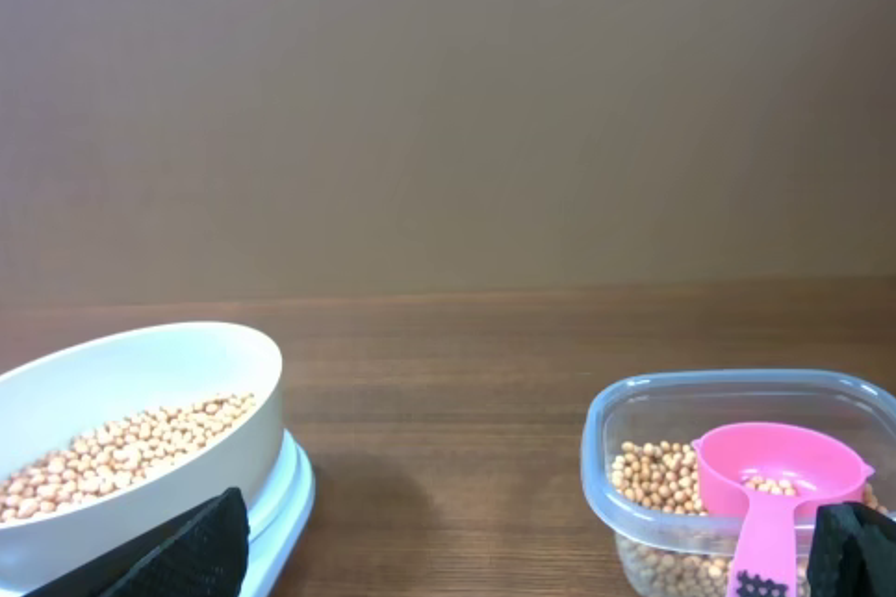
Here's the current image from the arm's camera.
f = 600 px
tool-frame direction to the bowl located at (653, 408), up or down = Down
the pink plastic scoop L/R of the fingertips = Right
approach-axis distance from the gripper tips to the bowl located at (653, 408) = 8.2 inches
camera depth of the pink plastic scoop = 12.1 inches
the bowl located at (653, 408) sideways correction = Right: 2.4 inches
